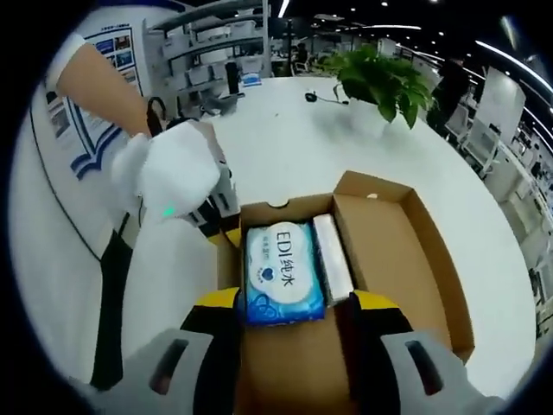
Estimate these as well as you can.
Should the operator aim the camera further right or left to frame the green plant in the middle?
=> Right.
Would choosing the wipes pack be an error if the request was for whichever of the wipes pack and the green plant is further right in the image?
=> Yes.
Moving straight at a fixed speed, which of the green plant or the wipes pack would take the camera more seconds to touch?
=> The green plant.
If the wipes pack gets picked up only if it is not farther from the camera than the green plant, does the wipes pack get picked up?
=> Yes.
